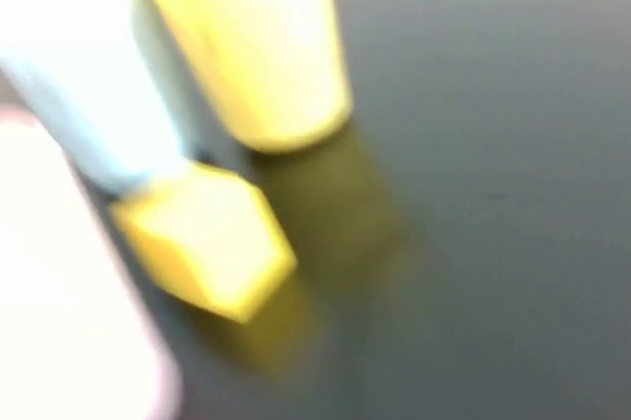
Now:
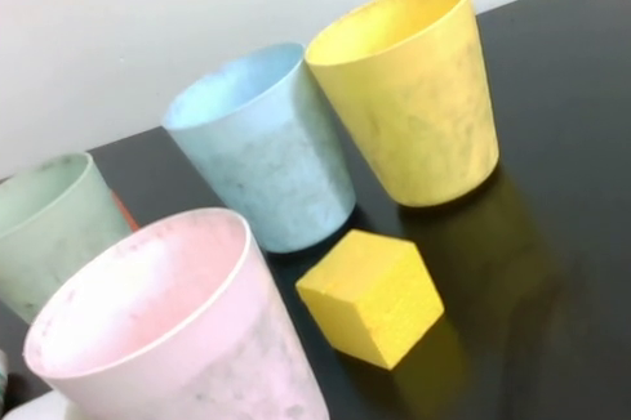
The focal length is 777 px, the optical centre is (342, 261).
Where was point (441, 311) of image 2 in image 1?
[291, 262]
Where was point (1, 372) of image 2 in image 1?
out of view
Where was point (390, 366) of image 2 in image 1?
[233, 315]
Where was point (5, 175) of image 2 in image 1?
out of view
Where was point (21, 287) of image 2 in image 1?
out of view
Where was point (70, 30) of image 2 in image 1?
out of view
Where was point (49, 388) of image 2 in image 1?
out of view
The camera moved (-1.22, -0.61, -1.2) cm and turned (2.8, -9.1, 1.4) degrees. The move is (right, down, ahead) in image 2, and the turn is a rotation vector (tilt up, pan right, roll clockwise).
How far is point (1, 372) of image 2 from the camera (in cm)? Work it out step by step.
Match in image 1: out of view, so can't triangulate
Depth ≈ 40.0 cm
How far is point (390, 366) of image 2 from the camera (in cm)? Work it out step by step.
Match in image 1: (233, 315)
Lens distortion: small
Without the rotation = (233, 315) rotated by (-2.8, 9.1, -1.4) degrees = (359, 354)
Shift in x = 359 - 390 = -31 px
Pixels from centre = 359 - 342 = 17 px
Depth = (focal length * move right - pixels from centre * move ahead) / shift = (777 * (-1.22) - 17 * (-1.2)) / (-31) = (-947.94 - (-20.4)) / (-31) = -927.54 / (-31) = 29.9 cm
